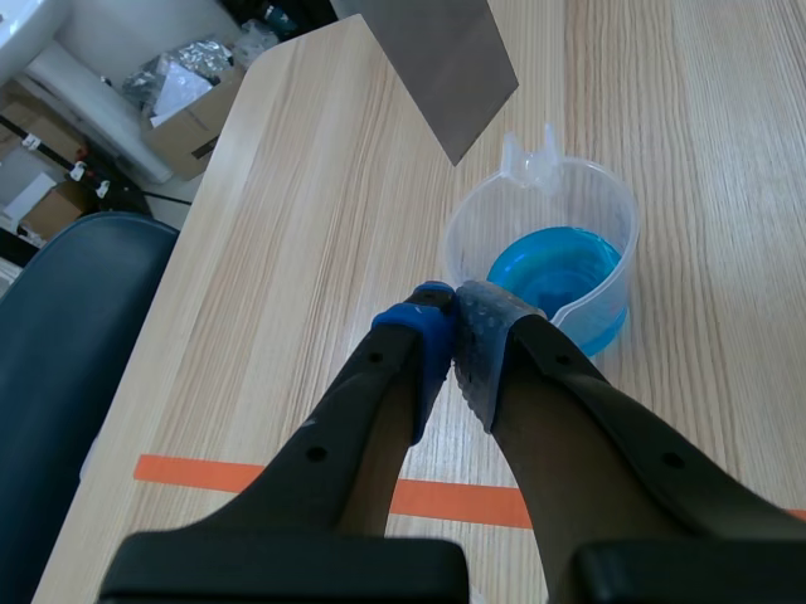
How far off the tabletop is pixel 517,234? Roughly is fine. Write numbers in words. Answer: Five centimetres
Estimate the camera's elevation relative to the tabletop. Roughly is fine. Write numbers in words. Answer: Twenty-eight centimetres
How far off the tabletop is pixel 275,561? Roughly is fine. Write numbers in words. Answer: Twenty-four centimetres
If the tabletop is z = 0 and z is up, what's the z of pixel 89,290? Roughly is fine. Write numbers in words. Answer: Three centimetres
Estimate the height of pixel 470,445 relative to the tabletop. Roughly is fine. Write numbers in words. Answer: Zero centimetres
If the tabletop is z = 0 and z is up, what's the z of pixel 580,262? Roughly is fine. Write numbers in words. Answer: Three centimetres
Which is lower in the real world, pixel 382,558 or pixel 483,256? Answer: Pixel 483,256
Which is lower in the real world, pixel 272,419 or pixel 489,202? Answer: Pixel 272,419
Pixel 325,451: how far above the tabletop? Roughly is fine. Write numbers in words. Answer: Twenty-two centimetres
